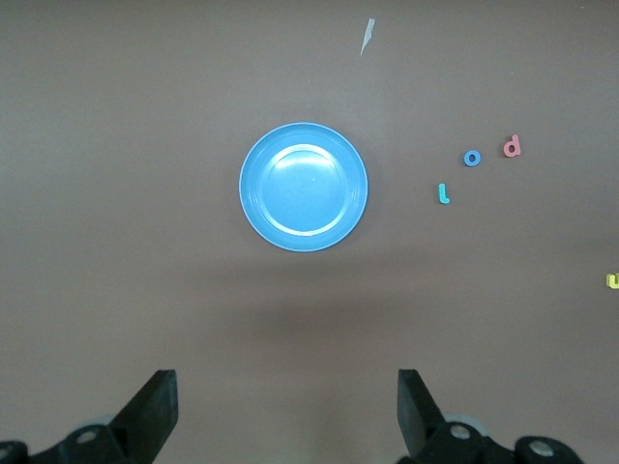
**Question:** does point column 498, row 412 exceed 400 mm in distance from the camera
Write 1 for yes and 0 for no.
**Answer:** 1

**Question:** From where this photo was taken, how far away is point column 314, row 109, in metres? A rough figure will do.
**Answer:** 0.58 m

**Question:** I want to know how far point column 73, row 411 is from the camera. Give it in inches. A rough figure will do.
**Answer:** 26 in

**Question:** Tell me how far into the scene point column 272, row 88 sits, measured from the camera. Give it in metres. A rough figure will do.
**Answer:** 0.58 m

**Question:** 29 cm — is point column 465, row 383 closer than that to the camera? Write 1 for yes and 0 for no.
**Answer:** 0

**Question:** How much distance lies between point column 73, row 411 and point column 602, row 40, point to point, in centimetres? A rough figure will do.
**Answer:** 106 cm

